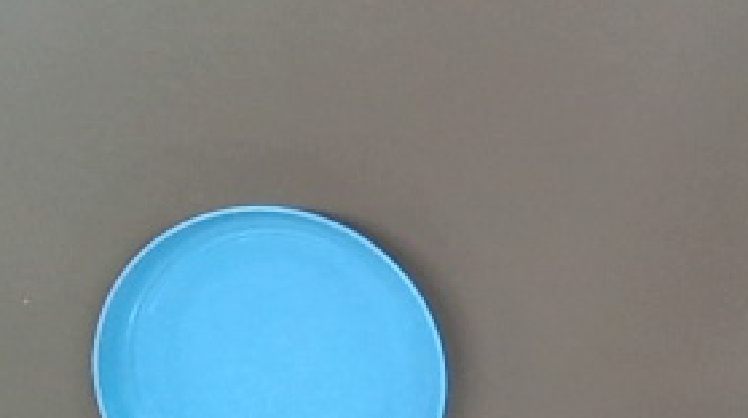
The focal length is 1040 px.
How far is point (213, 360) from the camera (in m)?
0.599
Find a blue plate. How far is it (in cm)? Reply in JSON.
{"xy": [269, 352], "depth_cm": 59.8}
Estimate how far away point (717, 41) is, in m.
0.565
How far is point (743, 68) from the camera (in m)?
0.568
